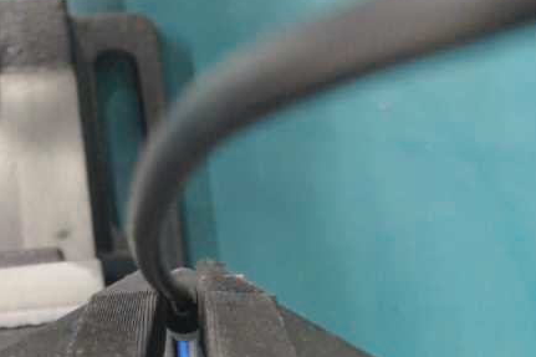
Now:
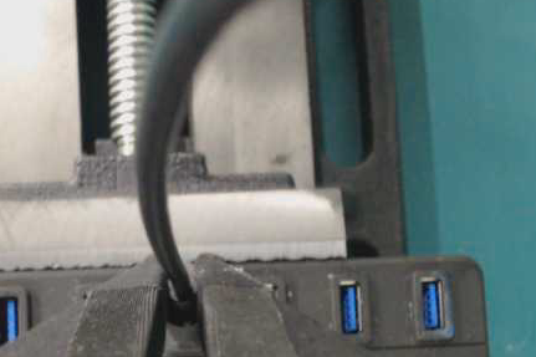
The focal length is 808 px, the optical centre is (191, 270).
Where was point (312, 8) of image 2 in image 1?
[103, 98]
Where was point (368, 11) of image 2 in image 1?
[148, 101]
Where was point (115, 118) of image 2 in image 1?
out of view
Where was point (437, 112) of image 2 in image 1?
[217, 183]
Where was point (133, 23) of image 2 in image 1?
out of view
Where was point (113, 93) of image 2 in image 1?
out of view
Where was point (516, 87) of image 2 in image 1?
[286, 158]
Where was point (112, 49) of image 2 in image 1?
out of view
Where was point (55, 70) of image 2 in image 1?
out of view
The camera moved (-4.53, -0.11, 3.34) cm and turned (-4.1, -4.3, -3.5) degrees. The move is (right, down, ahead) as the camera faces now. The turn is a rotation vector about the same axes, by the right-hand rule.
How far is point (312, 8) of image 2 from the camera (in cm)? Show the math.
Same point in image 1: (103, 98)
Lens distortion: small
Corrected for the turn = (103, 98) rotated by (4.1, 4.3, 3.5) degrees = (175, 34)
Parallax in x = 175 − 312 = -137 px
Pixels from centre = 175 − 191 = -16 px
Depth = (focal length × move right − pixels from centre × move ahead) ÷ parallax = (808 × (-4.53) − (-16) × 3.34) ÷ (-137) = (-3660.24 − (-53.44)) ÷ (-137) = -3606.8 ÷ (-137) = 26.3 cm
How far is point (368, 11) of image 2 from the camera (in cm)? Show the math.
Same point in image 1: (148, 101)
Lens distortion: small
Corrected for the turn = (148, 101) rotated by (4.1, 4.3, 3.5) degrees = (221, 39)
Parallax in x = 221 − 368 = -147 px
Pixels from centre = 221 − 191 = 30 px
Depth = (focal length × move right − pixels from centre × move ahead) ÷ parallax = (808 × (-4.53) − 30 × 3.34) ÷ (-147) = (-3660.24 − 100.2) ÷ (-147) = -3760.44 ÷ (-147) = 25.6 cm
